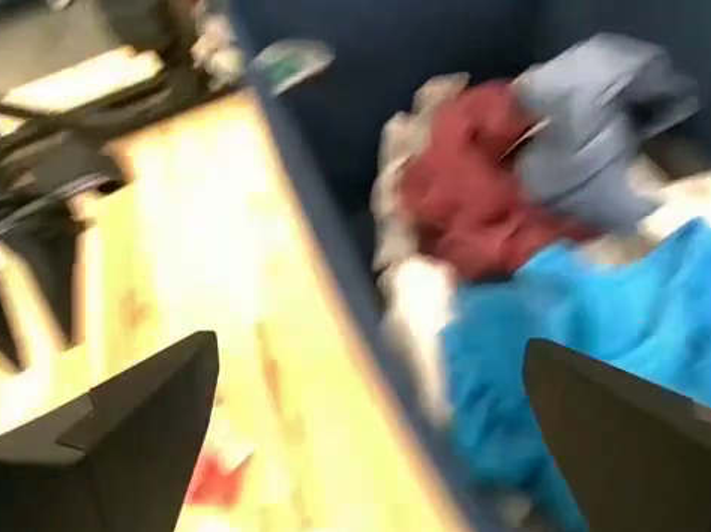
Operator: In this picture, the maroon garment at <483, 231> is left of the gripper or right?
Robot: Right.
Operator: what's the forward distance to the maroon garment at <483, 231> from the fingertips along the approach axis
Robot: Roughly 18 centimeters.
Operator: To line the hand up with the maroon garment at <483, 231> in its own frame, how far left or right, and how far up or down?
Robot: 8 centimeters right, then 2 centimeters down.
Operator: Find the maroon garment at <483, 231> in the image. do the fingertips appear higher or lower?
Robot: Lower.
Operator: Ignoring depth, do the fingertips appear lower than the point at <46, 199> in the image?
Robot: Yes.
